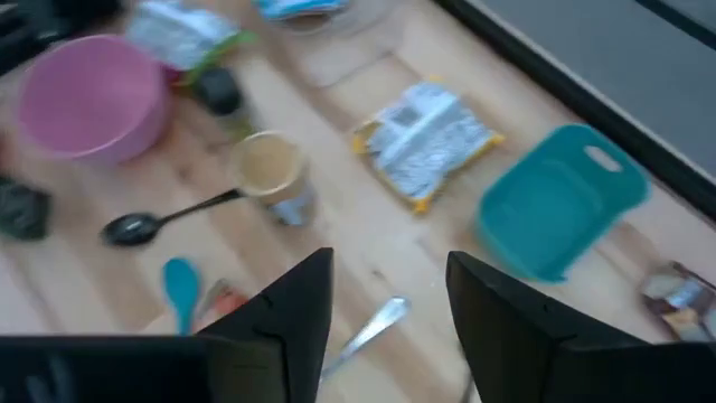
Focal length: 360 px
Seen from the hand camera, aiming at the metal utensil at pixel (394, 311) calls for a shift down.
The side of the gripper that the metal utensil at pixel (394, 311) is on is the right.
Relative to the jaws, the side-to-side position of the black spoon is 249 mm to the left.
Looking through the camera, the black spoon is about 380 mm away.
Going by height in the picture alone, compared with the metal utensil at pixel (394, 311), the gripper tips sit higher.
